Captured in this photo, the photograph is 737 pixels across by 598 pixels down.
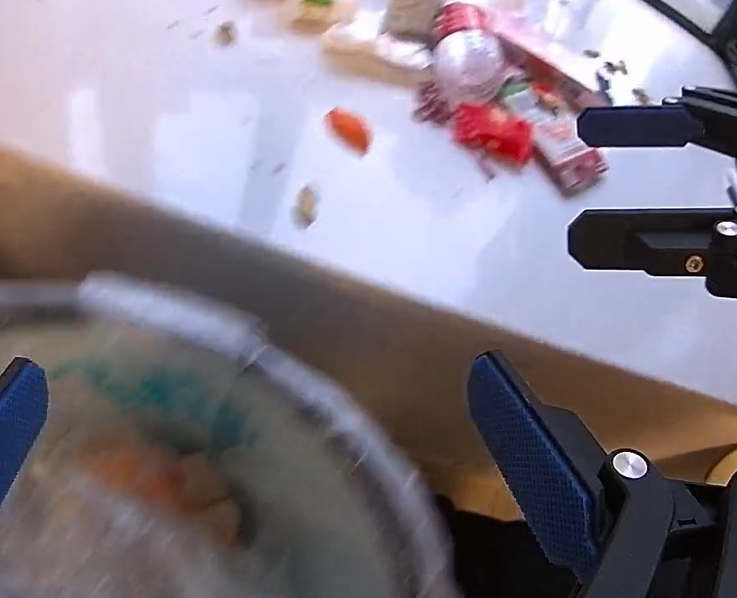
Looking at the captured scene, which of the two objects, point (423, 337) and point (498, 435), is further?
point (423, 337)

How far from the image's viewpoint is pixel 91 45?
0.35 metres

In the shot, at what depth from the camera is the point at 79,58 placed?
33.6cm

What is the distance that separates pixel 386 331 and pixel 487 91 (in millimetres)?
231

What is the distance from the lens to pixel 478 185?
406 mm

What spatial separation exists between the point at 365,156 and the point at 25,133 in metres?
0.26

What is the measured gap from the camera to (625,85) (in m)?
0.58

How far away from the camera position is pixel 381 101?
0.41 metres

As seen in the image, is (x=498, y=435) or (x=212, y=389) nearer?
(x=498, y=435)

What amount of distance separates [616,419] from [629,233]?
0.39 meters

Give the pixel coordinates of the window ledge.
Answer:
(127, 23)

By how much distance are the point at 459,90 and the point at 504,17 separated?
0.15 m

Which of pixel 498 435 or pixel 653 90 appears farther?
pixel 653 90

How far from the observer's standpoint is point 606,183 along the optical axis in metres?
0.47

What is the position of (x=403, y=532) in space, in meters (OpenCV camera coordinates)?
(0.016, 0.085, 0.177)

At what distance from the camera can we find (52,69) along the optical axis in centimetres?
32.4

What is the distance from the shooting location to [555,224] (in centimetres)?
41.8

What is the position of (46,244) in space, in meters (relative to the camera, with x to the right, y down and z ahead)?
(-0.352, -0.051, 0.489)
